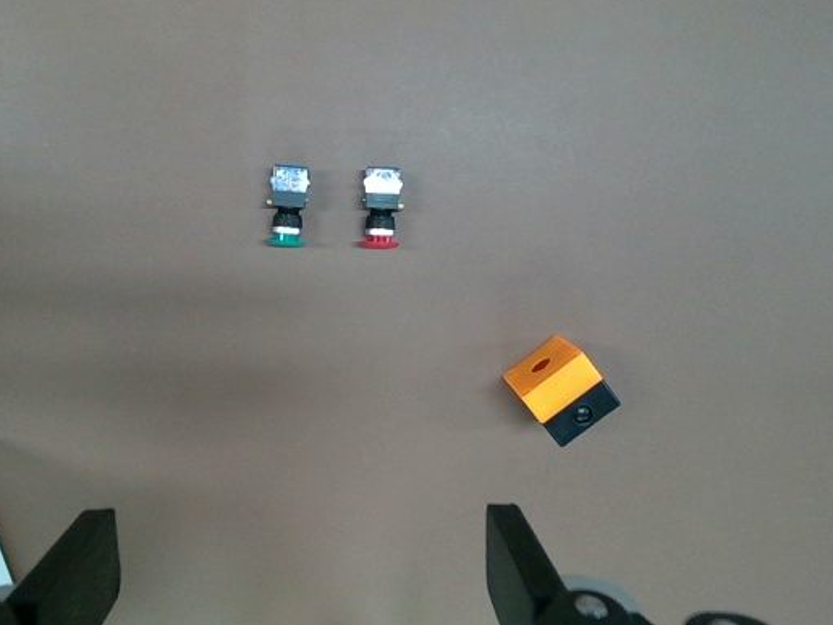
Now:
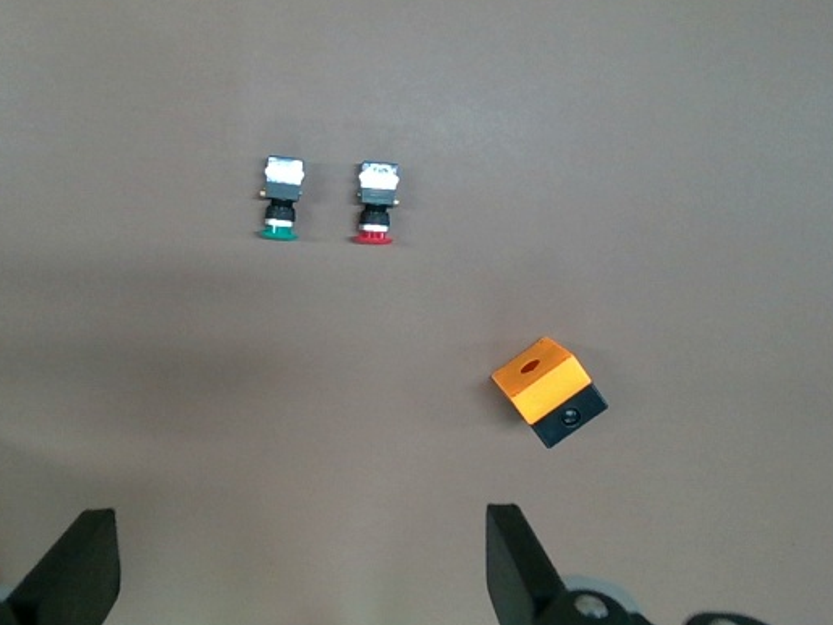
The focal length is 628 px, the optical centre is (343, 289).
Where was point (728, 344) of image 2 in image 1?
[743, 337]
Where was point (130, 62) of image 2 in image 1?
[138, 79]
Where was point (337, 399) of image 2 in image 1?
[349, 402]
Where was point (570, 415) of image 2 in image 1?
[582, 413]
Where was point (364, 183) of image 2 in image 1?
[369, 189]
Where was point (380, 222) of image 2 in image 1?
[386, 226]
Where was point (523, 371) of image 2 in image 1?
[534, 370]
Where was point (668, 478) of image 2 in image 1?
[687, 475]
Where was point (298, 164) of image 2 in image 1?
[303, 172]
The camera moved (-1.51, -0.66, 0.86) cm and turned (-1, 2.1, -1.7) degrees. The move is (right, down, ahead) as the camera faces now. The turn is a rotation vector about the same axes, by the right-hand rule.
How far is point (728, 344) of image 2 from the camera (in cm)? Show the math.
Match in image 1: (743, 337)
Lens distortion: small
Without the rotation = (743, 337) rotated by (1, -2.1, 1.7) degrees = (709, 336)
Disparity in x = 709 - 728 = -19 px
Pixels from centre = 709 - 343 = 366 px
Depth = (focal length × move right - pixels from centre × move ahead) / disparity = (628 × (-1.51) - 366 × 0.86) / (-19) = (-948.28 - 314.76) / (-19) = -1263.04 / (-19) = 66.5 cm
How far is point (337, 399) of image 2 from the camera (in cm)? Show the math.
Match in image 1: (349, 402)
Lens distortion: small
Without the rotation = (349, 402) rotated by (1, -2.1, 1.7) degrees = (323, 391)
Disparity in x = 323 - 337 = -14 px
Pixels from centre = 323 - 343 = -20 px
Depth = (focal length × move right - pixels from centre × move ahead) / disparity = (628 × (-1.51) - (-20) × 0.86) / (-14) = (-948.28 - (-17.2)) / (-14) = -931.08 / (-14) = 66.5 cm
